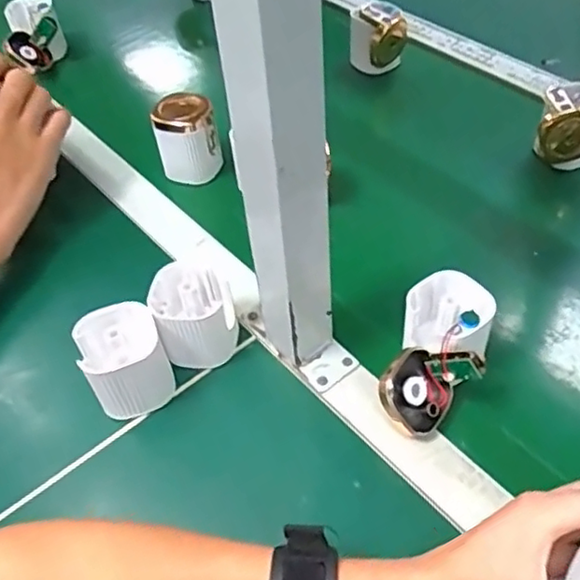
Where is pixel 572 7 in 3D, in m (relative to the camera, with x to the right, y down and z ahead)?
(0.427, -0.429, 0.936)

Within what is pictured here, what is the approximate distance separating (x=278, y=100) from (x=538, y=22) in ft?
2.775

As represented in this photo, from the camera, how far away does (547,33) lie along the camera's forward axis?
974 millimetres

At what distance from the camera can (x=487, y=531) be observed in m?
0.327

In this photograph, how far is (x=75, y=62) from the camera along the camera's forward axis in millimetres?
835

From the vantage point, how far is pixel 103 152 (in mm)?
689

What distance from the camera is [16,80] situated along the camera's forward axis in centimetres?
54.7

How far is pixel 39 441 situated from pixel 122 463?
93 millimetres

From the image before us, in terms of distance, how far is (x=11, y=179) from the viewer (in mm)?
533

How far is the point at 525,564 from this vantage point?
31.0 cm

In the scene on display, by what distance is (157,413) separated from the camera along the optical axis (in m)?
0.468

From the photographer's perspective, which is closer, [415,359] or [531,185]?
[415,359]

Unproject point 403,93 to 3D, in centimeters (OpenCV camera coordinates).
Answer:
(14.2, -24.7, 78.8)

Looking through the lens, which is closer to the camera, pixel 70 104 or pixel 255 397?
pixel 255 397

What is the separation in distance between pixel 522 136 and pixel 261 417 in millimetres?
429

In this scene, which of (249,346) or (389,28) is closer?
(249,346)

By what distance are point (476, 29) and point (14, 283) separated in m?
0.839

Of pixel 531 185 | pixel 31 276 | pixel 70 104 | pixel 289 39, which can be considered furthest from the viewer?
pixel 70 104

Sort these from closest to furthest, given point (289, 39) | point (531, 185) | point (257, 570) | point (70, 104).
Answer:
point (289, 39), point (257, 570), point (531, 185), point (70, 104)

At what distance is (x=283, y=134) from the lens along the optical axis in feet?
1.059

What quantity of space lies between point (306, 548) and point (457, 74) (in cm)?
62.9

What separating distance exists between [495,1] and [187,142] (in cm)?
65.8

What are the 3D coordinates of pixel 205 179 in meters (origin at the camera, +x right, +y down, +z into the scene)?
(-0.086, -0.113, 0.651)
